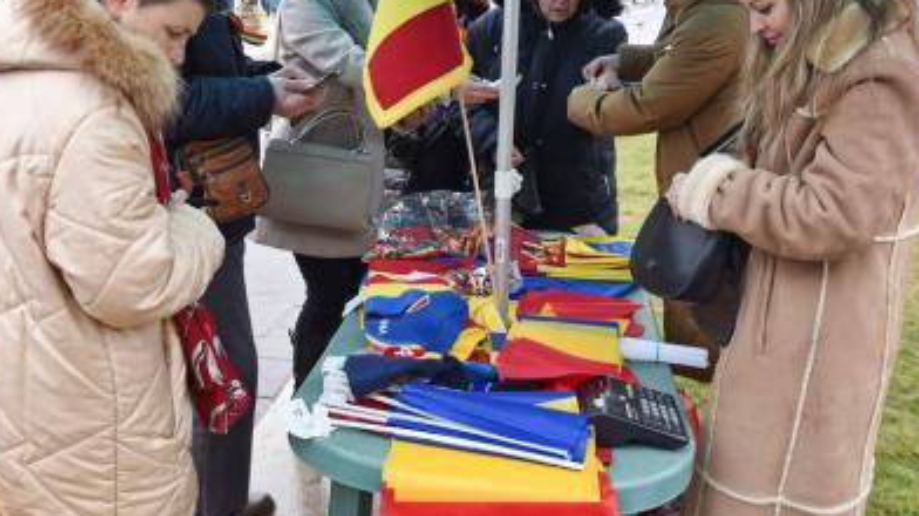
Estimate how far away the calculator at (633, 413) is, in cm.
186.0
